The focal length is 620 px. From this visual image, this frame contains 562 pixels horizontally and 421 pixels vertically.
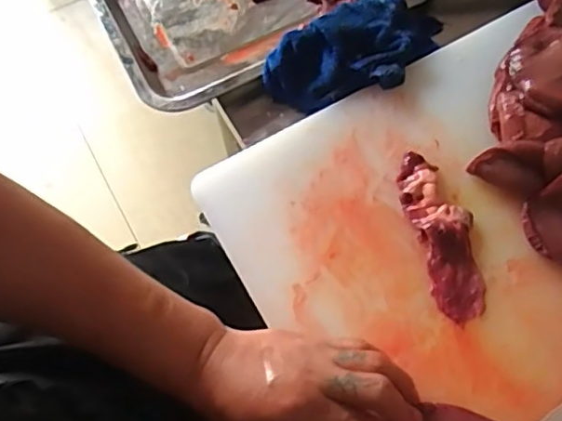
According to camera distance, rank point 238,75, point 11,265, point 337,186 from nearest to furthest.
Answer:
point 11,265
point 337,186
point 238,75

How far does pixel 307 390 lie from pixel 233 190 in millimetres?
190

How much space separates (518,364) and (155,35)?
442mm

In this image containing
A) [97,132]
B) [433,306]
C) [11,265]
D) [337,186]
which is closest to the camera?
[11,265]

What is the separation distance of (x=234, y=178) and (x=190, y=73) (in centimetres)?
13.4

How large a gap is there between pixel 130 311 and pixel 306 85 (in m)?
0.259

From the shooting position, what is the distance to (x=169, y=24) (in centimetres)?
62.2

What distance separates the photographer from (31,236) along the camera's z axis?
386mm

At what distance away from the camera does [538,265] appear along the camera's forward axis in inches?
18.51

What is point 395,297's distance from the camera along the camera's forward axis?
46.9 cm

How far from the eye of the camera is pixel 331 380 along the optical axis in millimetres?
395

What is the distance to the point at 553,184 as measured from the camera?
46.8 centimetres

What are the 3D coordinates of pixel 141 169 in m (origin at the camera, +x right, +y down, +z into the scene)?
(-0.323, -0.094, 1.486)

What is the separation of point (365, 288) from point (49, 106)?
66.98 inches

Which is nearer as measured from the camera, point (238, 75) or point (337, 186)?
point (337, 186)

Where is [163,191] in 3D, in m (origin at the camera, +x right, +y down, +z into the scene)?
(-0.267, -0.041, 1.443)

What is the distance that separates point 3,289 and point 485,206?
1.156ft

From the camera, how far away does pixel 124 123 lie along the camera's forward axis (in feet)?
5.066

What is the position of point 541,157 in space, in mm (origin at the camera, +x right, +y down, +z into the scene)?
(204, -42, 473)

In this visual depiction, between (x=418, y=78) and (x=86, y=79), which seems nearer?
(x=418, y=78)

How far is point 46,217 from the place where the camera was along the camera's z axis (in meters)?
0.390

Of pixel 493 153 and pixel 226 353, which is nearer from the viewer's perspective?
pixel 226 353

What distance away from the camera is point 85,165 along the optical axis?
6.053 ft
